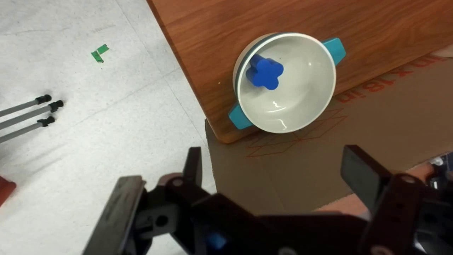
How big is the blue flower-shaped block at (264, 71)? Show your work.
Physical size ~ 3.8 cm
Edge pixels: (259, 86), (269, 58)
Apparent size = sqrt((269 - 259)**2 + (86 - 58)**2) = 30 px
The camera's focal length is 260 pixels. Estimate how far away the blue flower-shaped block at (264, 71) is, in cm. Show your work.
Depth = focal length * physical size / apparent size = 260 * 3.8 / 30 = 32.9 cm
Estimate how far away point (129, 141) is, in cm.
120.4
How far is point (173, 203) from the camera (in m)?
0.108
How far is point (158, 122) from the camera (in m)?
1.185
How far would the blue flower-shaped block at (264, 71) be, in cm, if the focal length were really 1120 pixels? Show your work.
Depth = focal length * physical size / apparent size = 1120 * 3.8 / 30 = 141.9 cm
